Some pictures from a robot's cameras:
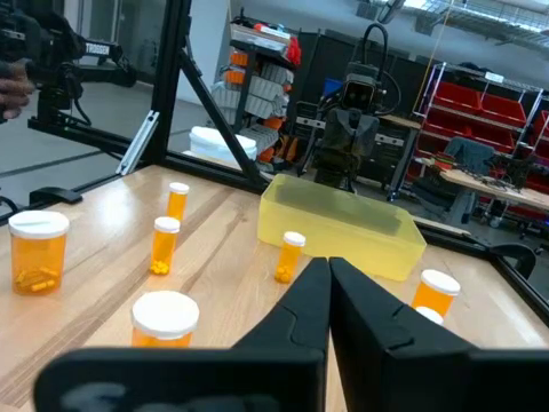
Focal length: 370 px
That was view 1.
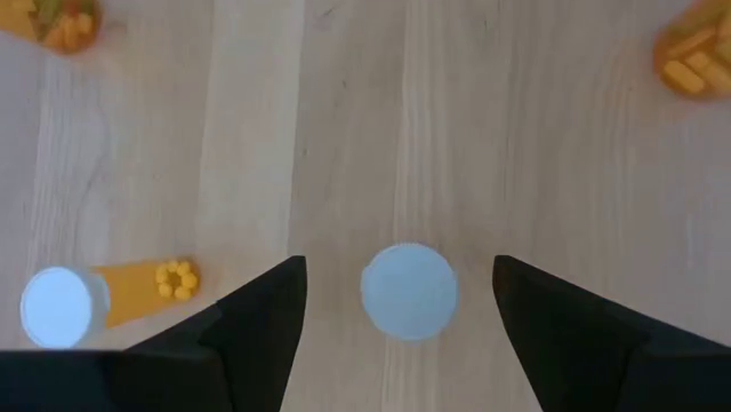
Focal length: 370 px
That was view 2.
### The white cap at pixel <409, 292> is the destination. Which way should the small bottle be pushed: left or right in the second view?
Right.

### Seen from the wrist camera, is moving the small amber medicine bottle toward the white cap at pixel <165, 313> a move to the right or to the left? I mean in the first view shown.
Left.

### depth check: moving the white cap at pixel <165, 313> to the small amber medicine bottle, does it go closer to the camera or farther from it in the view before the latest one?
Farther.

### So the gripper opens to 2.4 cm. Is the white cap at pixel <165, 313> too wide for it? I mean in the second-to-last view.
Yes.

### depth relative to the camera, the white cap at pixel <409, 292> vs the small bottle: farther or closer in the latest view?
Closer.

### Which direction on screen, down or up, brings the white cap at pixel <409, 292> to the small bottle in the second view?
Up.

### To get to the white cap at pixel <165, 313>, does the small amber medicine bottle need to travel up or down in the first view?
Down.

